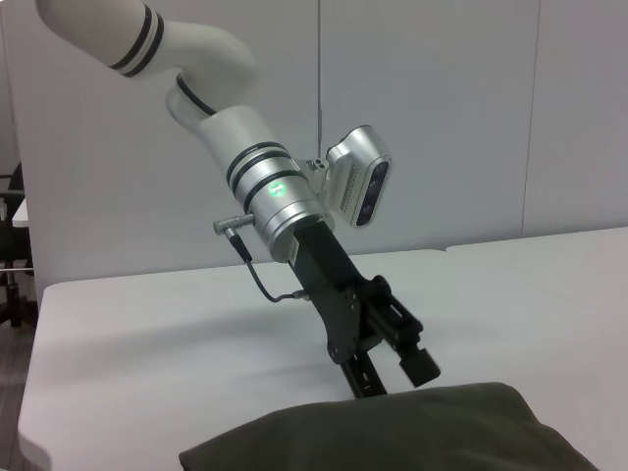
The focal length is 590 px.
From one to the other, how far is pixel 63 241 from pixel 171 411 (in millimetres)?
424

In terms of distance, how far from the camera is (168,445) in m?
0.422

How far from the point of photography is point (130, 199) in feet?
2.693

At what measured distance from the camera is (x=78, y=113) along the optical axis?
77.2 centimetres

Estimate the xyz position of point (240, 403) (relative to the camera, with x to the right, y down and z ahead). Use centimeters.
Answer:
(-6.3, 13.4, 48.1)

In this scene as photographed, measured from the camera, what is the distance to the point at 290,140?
89.1 centimetres

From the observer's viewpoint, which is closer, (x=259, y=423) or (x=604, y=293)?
(x=259, y=423)

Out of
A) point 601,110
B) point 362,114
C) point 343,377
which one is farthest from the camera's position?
point 601,110

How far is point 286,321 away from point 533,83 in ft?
2.095

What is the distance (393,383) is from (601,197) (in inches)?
31.43

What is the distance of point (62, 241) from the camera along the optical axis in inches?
31.56

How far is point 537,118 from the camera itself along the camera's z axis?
1036 mm

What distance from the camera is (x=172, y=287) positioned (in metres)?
0.793

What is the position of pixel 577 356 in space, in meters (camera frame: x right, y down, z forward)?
(0.241, 0.112, 0.561)

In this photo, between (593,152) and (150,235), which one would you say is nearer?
(150,235)

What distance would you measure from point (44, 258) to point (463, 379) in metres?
0.573

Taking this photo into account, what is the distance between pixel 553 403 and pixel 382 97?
58.0cm

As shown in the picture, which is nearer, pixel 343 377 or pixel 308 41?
pixel 343 377

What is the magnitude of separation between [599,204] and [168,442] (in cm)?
97.2

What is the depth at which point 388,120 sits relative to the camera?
3.079ft

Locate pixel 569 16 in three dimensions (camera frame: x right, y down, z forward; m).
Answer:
(0.420, -0.371, 1.008)

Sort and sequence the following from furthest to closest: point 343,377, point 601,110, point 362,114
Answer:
point 601,110
point 362,114
point 343,377

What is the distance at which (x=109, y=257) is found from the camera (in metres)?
0.829
